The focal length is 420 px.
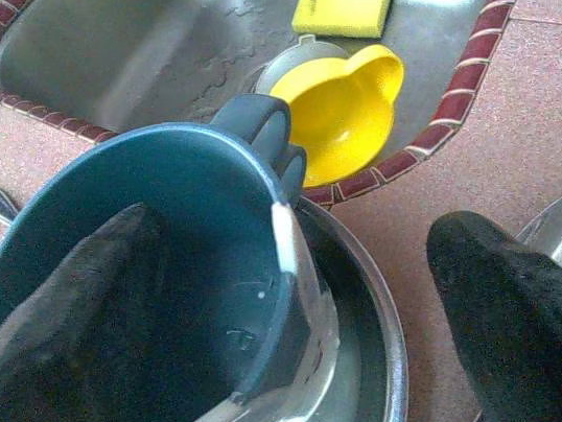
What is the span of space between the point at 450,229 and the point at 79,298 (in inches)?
2.93

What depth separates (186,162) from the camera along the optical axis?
0.382 ft

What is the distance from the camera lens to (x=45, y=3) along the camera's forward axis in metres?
0.387

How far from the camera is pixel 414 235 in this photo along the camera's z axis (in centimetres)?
18.0

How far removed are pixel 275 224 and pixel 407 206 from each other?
0.116m

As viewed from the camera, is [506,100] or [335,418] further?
[506,100]

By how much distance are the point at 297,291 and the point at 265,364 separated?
0.047ft

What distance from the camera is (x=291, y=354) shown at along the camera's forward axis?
0.280ft

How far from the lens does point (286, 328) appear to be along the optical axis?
7.8cm

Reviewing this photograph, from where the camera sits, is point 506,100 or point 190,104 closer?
point 506,100

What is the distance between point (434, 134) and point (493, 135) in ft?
0.081

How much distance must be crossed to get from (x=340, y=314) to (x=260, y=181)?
0.237ft

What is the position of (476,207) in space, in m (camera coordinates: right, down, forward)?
(0.081, -0.002, 0.178)

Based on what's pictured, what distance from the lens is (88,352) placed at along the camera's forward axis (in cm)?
6.0

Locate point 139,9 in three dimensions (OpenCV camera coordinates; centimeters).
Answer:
(-16.2, -23.0, 46.7)

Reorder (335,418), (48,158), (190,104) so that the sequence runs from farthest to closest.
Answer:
(190,104) → (48,158) → (335,418)

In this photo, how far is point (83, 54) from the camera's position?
42.7cm

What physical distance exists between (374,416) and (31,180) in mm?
244

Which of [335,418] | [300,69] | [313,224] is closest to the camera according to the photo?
[335,418]

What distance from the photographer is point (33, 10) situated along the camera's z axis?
0.381 meters

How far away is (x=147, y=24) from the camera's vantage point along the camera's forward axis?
1.580 ft

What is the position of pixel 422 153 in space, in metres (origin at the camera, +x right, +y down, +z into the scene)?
(0.065, -0.027, 0.196)

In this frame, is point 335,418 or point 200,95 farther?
point 200,95
